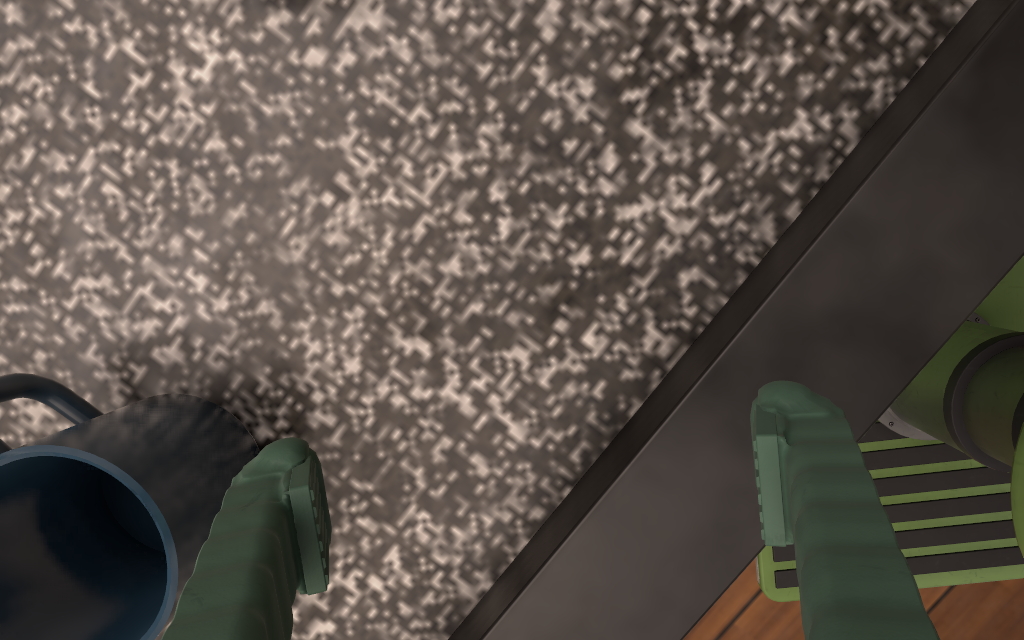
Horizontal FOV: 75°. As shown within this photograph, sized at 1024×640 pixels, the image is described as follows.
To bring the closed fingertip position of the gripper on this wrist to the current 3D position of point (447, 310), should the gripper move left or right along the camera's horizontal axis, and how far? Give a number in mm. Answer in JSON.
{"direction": "left", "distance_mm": 39}

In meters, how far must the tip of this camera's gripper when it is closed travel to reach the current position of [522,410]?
0.098

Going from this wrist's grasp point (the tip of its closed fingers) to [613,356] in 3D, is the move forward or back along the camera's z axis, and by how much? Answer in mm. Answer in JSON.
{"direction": "forward", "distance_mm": 92}

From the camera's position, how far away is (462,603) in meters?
0.340

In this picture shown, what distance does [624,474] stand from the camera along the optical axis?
0.940 ft

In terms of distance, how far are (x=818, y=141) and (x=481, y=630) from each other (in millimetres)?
269

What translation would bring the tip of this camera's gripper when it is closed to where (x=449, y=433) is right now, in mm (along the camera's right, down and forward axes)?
(-39, 6, 100)

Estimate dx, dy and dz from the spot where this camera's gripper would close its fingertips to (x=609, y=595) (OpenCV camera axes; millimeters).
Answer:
(34, 71, 66)

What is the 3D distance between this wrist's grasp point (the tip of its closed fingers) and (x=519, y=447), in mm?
101

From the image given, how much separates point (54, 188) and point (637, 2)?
0.285 meters

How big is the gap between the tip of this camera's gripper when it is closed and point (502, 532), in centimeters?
12.0

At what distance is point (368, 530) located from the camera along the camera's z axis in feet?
1.104

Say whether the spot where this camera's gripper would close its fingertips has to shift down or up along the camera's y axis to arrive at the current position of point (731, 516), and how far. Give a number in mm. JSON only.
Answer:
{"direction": "down", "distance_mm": 34}

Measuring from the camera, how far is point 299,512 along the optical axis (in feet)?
0.624

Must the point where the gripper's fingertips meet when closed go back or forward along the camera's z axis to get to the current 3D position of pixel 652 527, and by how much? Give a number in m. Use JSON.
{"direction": "forward", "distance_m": 0.061}

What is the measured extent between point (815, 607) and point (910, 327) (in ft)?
0.666

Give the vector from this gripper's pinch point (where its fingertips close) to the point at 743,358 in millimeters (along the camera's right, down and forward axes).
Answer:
(88, -34, 50)

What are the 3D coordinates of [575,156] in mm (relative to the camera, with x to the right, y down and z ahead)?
(29, -75, 309)

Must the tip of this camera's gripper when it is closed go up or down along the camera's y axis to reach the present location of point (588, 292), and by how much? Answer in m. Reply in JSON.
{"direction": "up", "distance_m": 0.063}

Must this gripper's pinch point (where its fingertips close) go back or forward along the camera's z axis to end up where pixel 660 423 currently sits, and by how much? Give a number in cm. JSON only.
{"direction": "forward", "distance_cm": 5.6}
